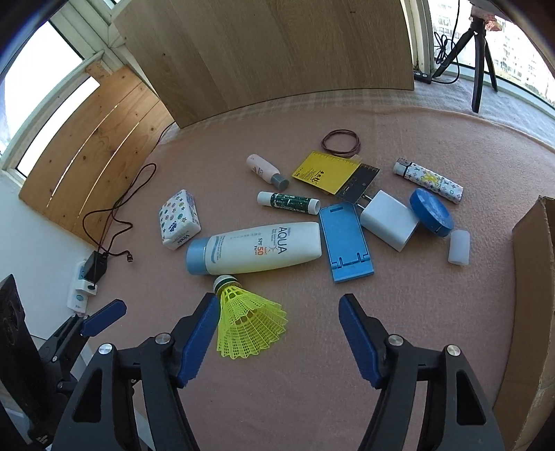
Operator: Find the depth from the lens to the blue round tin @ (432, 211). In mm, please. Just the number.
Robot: 138
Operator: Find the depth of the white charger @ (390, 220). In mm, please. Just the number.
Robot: 162
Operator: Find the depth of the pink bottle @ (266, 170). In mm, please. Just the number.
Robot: 244
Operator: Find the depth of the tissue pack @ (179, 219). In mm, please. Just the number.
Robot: 252
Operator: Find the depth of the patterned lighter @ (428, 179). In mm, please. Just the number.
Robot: 172
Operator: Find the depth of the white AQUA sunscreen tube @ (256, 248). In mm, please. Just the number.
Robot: 193
